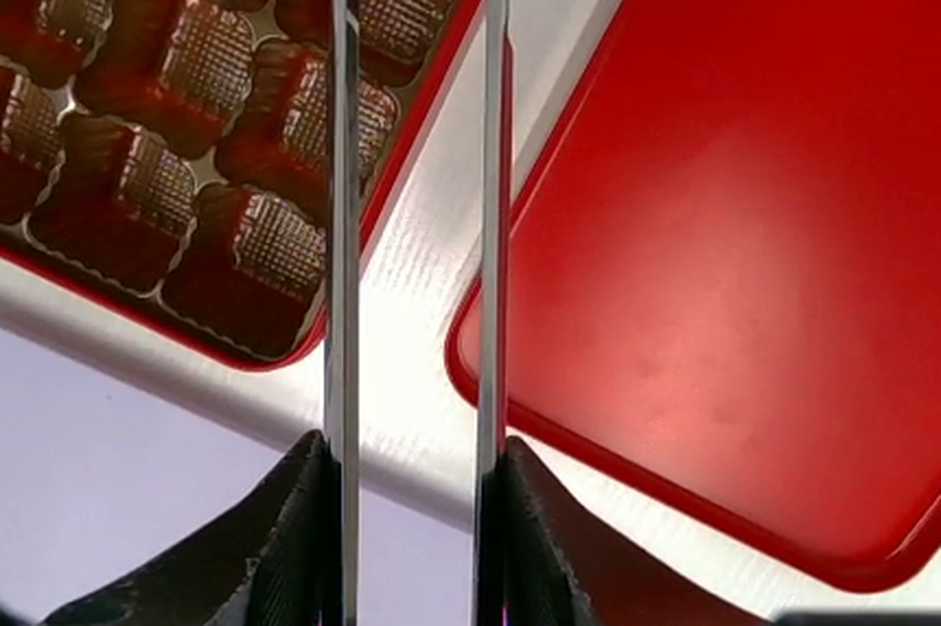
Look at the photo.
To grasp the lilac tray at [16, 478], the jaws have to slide left.
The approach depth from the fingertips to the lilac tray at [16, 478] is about 9 centimeters.
